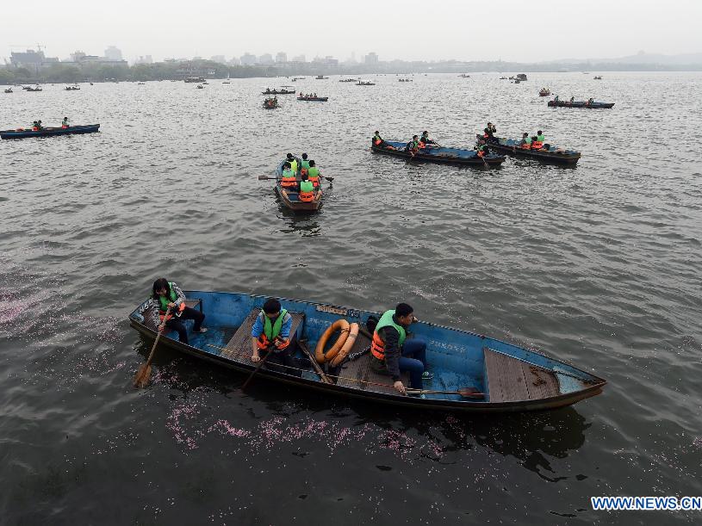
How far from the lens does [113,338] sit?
13.1 meters

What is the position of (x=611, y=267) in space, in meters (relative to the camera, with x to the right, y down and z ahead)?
(11.58, 0.19, 17.79)

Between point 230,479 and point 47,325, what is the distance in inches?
382

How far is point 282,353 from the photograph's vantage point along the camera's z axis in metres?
11.2

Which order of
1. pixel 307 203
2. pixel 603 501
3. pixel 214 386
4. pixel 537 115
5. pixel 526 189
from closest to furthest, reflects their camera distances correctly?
pixel 603 501
pixel 214 386
pixel 307 203
pixel 526 189
pixel 537 115

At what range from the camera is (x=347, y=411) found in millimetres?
10611

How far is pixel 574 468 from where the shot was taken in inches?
367

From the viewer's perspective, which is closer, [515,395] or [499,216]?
[515,395]

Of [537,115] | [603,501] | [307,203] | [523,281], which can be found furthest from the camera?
[537,115]

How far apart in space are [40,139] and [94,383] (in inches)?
1840

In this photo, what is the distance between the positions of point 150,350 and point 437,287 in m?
11.1

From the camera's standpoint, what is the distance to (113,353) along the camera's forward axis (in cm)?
1252

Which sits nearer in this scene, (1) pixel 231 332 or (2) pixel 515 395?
(2) pixel 515 395

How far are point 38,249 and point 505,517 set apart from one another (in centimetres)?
2189

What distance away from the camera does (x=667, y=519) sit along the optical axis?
836 cm

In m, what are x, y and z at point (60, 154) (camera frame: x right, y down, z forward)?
(-28.53, -10.66, 37.48)

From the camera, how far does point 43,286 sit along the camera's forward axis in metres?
15.7

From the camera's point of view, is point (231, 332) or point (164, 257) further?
point (164, 257)

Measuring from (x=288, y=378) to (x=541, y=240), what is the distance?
1566 centimetres

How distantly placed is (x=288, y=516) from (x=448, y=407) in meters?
4.47

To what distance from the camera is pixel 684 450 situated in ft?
32.0

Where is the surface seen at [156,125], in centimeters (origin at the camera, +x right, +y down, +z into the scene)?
(-2881, -2036, 5683)

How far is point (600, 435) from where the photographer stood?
1018cm
